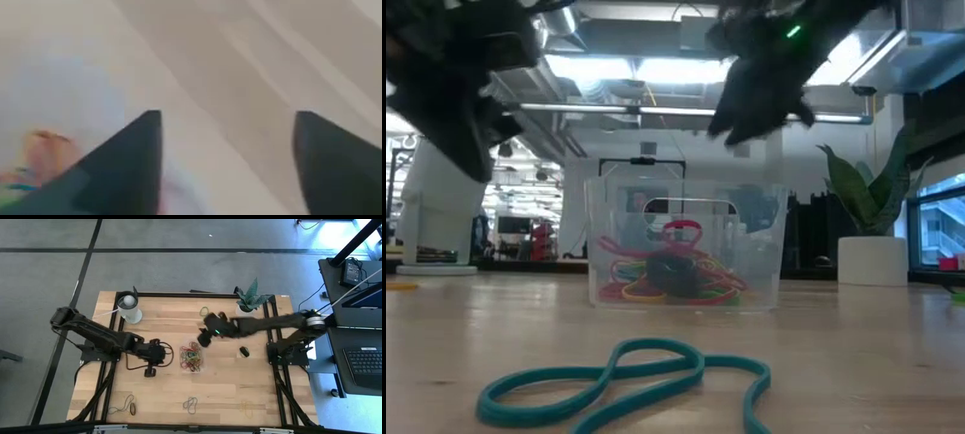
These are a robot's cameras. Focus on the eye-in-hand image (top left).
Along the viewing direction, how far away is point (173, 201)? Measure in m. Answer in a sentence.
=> The distance from the camera to point (173, 201) is 0.268 m.
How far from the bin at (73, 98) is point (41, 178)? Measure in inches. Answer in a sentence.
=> The vector from point (41, 178) to the bin at (73, 98) has a length of 2.4 in.
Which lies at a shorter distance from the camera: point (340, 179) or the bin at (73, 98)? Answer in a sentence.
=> Of point (340, 179) and the bin at (73, 98), the shallower in depth is point (340, 179).
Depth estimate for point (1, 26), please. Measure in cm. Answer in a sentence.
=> From the viewpoint of this photo, point (1, 26) is 32.9 cm away.
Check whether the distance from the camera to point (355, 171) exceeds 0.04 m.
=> yes
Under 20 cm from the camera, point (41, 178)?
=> no
